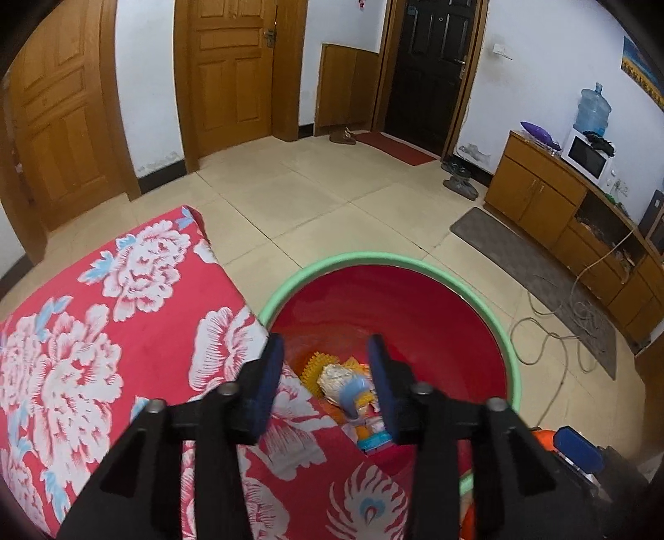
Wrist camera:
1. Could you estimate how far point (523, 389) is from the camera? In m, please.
0.665 m
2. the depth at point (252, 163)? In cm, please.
160.2 cm
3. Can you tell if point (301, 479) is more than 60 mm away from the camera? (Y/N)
Y
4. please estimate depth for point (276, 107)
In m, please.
1.794 m
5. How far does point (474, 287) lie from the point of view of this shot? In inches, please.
38.7 in
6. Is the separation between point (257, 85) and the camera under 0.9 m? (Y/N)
N
